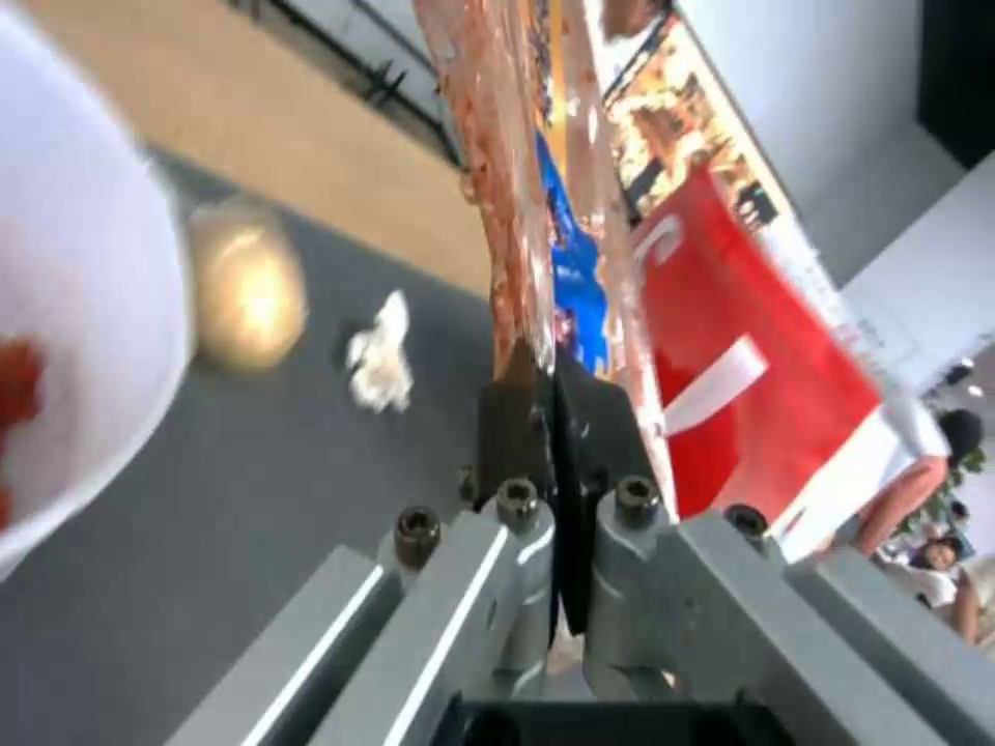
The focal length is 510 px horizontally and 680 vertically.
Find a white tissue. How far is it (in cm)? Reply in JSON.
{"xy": [381, 379], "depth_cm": 41.8}
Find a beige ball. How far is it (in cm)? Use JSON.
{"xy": [247, 265], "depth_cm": 31.5}
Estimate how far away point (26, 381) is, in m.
0.21
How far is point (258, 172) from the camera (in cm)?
47.0
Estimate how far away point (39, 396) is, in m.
0.21
